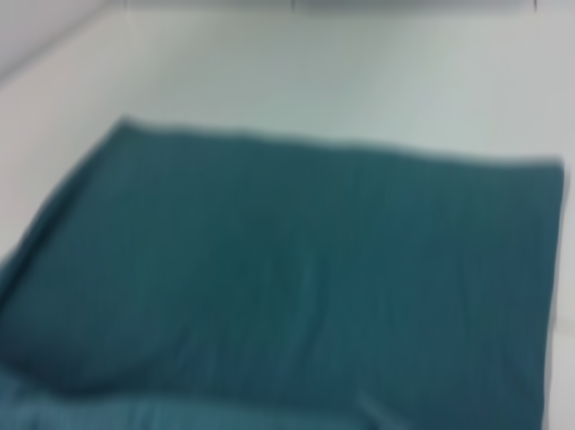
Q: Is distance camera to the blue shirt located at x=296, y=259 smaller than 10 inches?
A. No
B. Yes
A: A
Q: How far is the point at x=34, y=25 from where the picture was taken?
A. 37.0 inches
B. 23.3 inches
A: A
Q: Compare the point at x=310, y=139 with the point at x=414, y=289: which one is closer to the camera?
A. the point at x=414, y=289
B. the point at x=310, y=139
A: A
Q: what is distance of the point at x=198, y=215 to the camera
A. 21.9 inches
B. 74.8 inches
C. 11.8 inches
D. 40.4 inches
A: A
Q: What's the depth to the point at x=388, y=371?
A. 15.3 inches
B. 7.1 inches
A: A
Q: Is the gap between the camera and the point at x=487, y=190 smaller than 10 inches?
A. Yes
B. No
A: B
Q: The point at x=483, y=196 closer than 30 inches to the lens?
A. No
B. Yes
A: B
